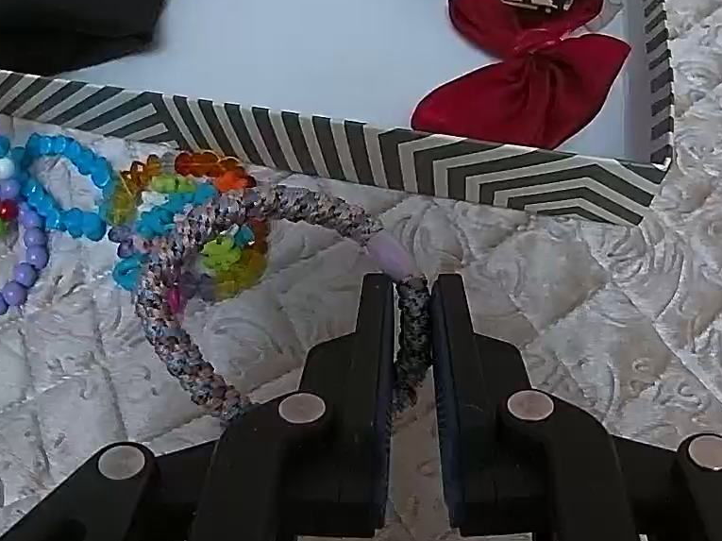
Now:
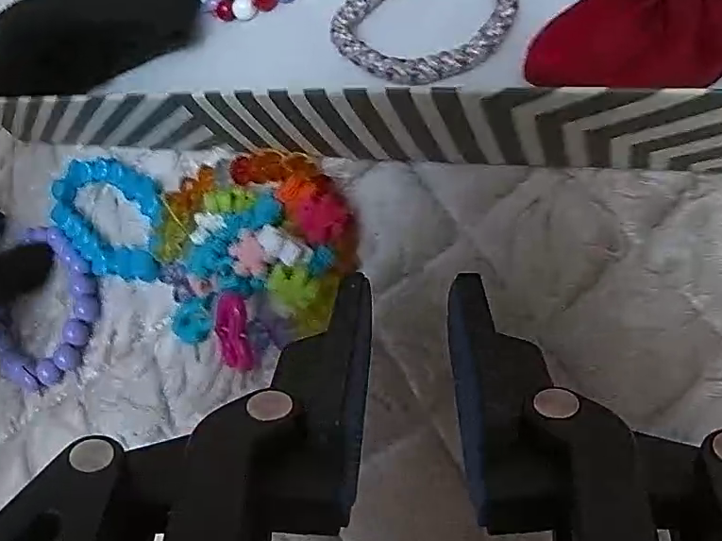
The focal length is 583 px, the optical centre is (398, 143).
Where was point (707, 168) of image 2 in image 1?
[537, 210]
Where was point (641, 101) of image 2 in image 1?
[491, 150]
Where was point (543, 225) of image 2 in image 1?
[410, 235]
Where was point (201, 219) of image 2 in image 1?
[147, 195]
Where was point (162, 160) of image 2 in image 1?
[114, 146]
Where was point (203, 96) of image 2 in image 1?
[171, 98]
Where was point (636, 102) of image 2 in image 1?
[487, 151]
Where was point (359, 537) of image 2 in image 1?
hidden
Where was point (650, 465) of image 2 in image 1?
on the gripper
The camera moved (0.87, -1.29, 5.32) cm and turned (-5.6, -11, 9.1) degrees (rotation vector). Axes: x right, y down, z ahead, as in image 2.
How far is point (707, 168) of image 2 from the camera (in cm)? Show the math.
Match in image 1: (537, 210)
Lens distortion: too large to triangulate
Depth by eye ≈ 13.3 cm
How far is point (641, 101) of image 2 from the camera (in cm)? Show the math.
Match in image 1: (491, 150)
Lens distortion: too large to triangulate
Depth by eye ≈ 11.4 cm
